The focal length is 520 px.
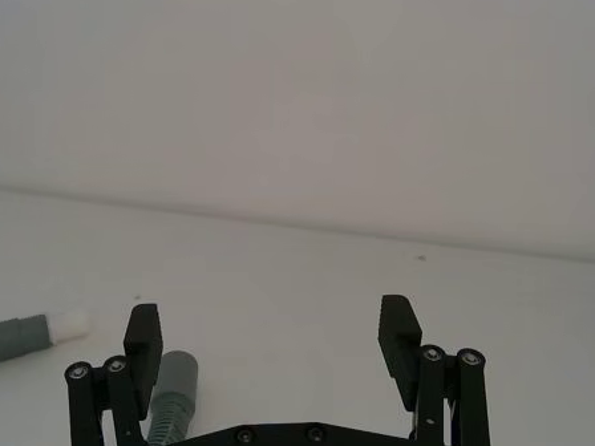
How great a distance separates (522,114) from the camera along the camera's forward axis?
0.574 meters

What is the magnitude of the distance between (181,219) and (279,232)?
12.0 cm

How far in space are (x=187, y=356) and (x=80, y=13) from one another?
413mm

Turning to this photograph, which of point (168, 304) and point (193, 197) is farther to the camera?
point (193, 197)

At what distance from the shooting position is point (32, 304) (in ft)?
1.499

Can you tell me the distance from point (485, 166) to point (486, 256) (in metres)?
0.102

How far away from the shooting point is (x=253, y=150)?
0.623 m

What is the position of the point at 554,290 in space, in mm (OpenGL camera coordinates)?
(253, -66, -540)

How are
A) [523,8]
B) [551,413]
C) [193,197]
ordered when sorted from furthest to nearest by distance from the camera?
[193,197], [523,8], [551,413]

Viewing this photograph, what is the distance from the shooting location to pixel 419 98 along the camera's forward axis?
0.572 meters

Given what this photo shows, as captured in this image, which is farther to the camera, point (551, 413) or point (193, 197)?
point (193, 197)

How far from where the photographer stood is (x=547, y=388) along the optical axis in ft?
1.379

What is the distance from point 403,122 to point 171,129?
0.883 ft

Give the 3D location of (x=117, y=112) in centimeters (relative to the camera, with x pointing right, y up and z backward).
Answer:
(-21.8, 13.5, -61.3)

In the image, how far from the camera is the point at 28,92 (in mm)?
612

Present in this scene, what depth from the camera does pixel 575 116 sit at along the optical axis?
57.1 cm

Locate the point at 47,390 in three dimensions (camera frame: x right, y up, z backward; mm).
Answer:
(-179, -120, -360)

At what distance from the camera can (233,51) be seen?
0.561 meters

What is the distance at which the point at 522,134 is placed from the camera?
0.585 meters

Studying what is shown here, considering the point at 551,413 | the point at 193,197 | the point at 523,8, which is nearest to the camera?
the point at 551,413

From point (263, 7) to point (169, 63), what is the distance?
0.125 m

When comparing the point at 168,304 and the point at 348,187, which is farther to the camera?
the point at 348,187

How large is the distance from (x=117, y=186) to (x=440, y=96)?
0.410 m
